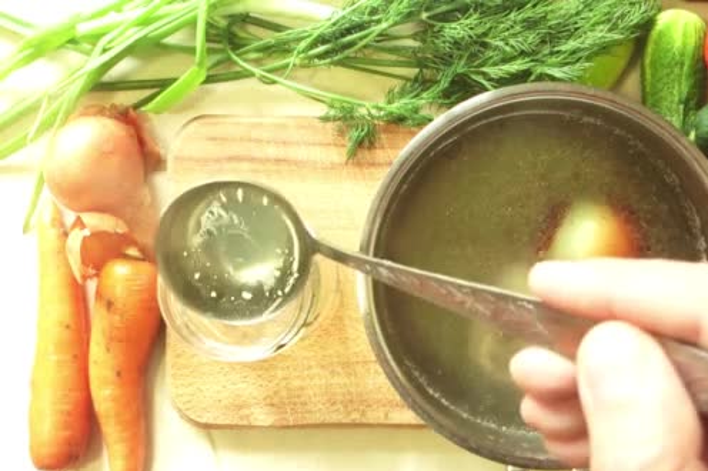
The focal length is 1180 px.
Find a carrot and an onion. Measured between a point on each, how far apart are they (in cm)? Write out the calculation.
Carrot: pixel (57, 356), depth ≈ 67.5 cm
Onion: pixel (94, 164), depth ≈ 65.3 cm
Offset in the image plane ≈ 11.1 cm
Depth offset = 67.5 − 65.3 = 2.2 cm
Straight-line distance = √(offset in the image plane² + depth offset²) = √(11.1² + 2.2²) = 11.3 cm
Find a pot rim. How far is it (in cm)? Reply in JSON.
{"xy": [437, 137], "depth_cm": 60.8}
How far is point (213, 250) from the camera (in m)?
0.62
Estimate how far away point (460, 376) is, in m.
0.62
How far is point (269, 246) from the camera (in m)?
0.62
